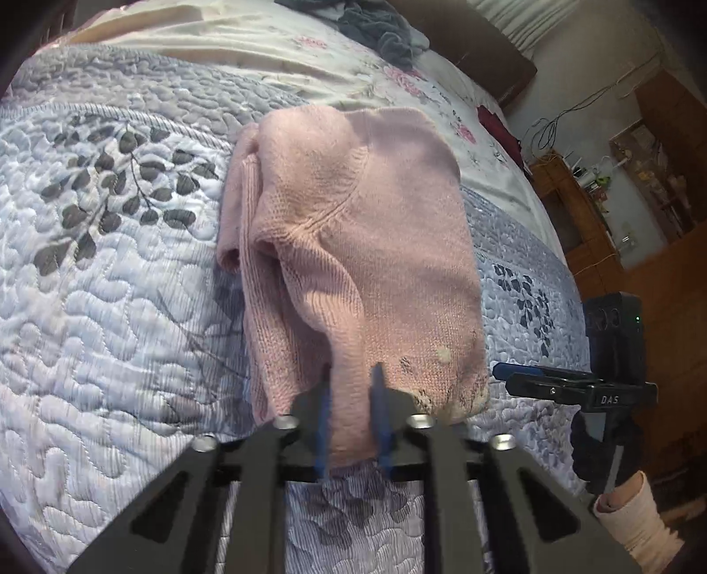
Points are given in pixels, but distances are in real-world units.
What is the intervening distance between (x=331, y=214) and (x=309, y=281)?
1.92 inches

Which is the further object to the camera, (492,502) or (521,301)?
(521,301)

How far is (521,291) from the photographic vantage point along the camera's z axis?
41.5 centimetres

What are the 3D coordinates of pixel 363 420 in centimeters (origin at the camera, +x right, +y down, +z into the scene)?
(0.5, 5.2, 11.0)

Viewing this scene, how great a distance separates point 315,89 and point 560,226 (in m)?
2.048

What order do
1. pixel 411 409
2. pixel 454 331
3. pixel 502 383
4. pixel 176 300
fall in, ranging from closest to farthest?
pixel 411 409 < pixel 176 300 < pixel 454 331 < pixel 502 383

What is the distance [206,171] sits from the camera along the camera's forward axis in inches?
7.22

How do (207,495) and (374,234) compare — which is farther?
(374,234)

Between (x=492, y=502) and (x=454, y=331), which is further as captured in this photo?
(x=454, y=331)

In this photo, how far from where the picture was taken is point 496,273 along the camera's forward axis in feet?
1.281

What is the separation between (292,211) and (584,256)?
6.606 feet

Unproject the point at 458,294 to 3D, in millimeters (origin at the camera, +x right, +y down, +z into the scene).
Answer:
(79, -5, 193)

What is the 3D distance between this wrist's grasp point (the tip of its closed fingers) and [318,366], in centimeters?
1.7

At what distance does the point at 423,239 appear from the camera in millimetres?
191

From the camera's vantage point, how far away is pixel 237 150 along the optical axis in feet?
0.641

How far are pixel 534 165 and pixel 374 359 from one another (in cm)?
247.9

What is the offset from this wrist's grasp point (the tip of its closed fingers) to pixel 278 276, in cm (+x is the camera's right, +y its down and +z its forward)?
(-4.0, -4.8, 0.9)

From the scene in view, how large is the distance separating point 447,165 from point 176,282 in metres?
0.244

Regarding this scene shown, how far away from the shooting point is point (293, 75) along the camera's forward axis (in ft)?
1.050

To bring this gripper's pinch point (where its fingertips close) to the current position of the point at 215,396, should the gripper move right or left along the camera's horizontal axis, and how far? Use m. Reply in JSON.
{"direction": "left", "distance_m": 0.074}

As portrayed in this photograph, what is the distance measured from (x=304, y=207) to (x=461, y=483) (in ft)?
0.485

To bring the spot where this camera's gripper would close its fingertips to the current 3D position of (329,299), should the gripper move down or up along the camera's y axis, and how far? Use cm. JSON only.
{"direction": "up", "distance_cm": 3.6}

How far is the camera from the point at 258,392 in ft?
0.446

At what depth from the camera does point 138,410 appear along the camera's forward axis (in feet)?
0.315

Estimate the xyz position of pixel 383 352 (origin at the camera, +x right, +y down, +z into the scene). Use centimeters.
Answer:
(1.7, 2.9, 15.0)

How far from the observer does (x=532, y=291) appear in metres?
0.437

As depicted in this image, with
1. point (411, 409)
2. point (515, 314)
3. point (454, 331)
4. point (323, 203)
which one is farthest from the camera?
point (515, 314)
